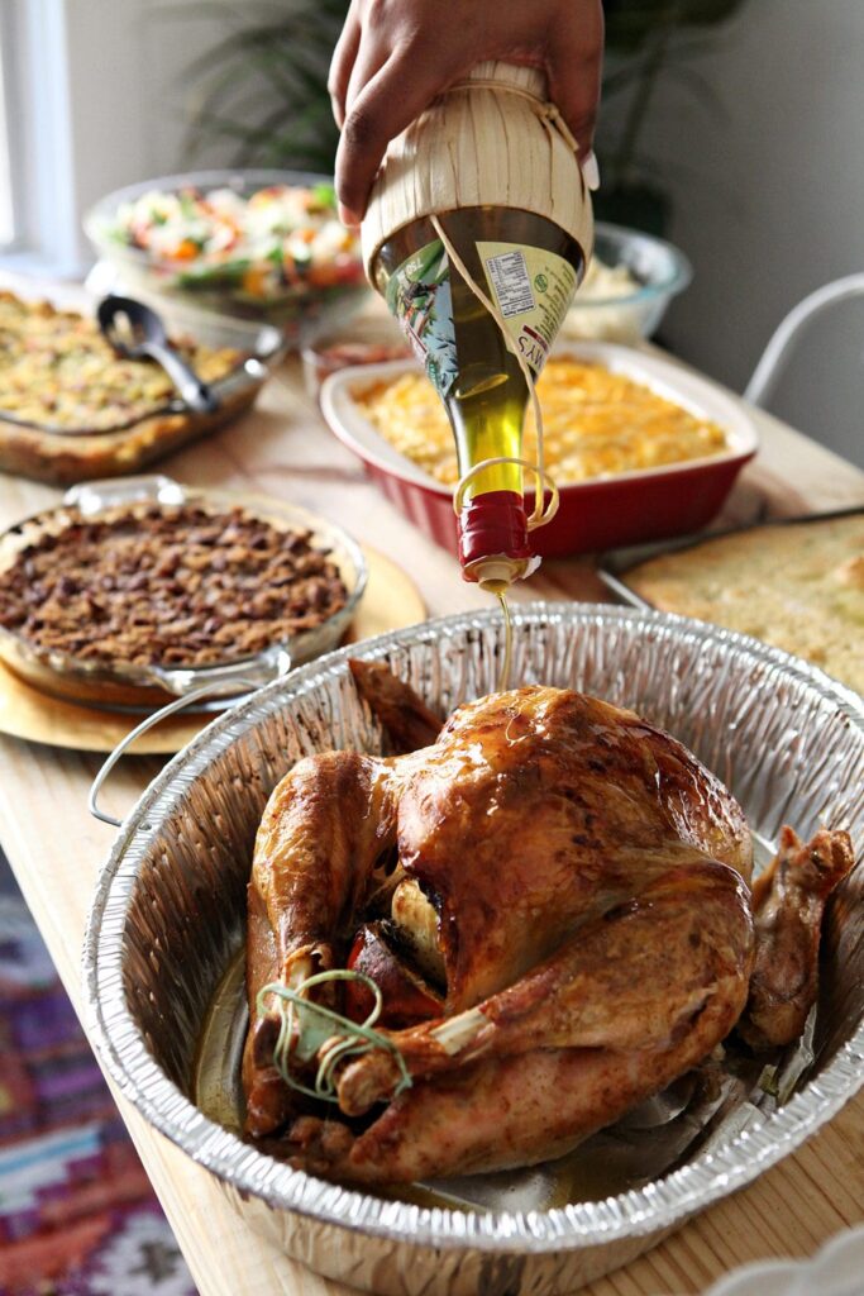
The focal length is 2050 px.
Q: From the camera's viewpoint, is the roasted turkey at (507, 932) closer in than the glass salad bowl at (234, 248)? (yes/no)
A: yes
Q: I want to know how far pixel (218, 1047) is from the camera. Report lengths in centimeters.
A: Roughly 113.3 cm from the viewpoint.
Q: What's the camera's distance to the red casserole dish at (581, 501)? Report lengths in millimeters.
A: It's about 1545 mm away.
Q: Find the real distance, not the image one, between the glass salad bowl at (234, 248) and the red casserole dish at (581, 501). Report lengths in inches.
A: Roughly 24.0 in in a straight line.
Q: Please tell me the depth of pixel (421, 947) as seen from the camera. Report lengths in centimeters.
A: 108.4 cm.
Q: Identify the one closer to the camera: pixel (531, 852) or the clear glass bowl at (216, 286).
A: Pixel (531, 852) is closer.
